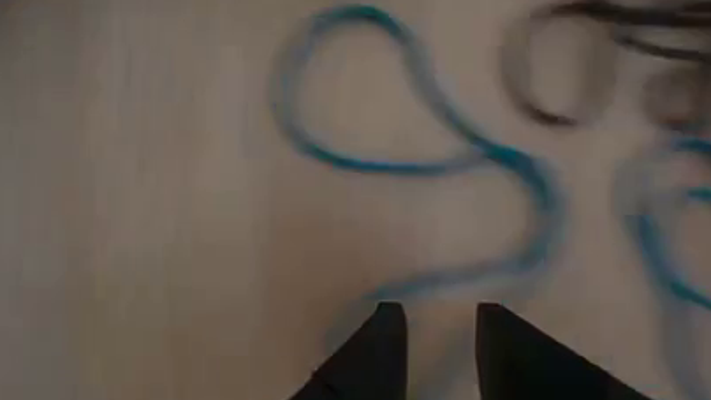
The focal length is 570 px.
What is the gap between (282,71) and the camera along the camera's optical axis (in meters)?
0.151

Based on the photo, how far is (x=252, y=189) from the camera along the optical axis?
14.7 cm

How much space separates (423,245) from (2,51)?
0.382ft

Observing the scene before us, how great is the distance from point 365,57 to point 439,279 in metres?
0.061

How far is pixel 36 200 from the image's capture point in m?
0.145

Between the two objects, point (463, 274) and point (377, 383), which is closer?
point (377, 383)

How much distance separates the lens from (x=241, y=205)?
147 mm

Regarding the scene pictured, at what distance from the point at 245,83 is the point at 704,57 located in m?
0.127

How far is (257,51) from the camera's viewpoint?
0.151m

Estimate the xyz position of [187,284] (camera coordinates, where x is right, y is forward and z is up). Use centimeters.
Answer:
(-4.2, 14.4, -2.1)

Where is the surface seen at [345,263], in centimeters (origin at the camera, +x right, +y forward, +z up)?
(-0.2, 14.6, -1.6)

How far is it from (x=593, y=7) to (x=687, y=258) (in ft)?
0.241

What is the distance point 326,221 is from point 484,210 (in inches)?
1.64

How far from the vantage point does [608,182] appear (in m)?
0.151

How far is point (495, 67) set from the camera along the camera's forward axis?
6.03 inches

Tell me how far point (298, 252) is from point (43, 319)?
0.064m

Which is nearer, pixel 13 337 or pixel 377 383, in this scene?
pixel 377 383

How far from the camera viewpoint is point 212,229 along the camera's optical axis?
14.6cm

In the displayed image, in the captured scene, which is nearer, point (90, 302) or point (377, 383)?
point (377, 383)

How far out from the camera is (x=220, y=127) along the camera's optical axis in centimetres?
14.9

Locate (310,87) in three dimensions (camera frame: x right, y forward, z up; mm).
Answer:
(-11, 151, 29)
